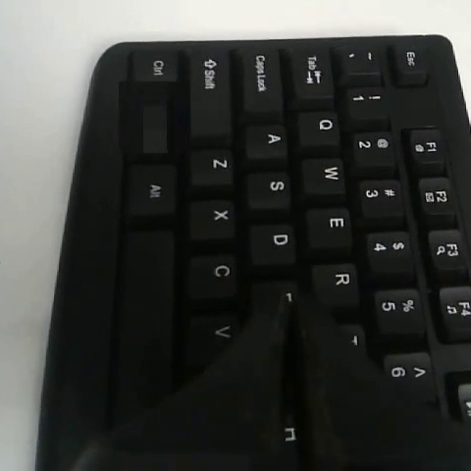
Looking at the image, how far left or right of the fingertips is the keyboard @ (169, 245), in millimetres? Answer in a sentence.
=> Relative to the jaws, the side-to-side position of the keyboard @ (169, 245) is 38 millimetres to the left.
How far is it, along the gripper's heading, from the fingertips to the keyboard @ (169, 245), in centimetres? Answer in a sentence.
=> The forward distance from the fingertips along the approach axis to the keyboard @ (169, 245) is 4.0 centimetres.
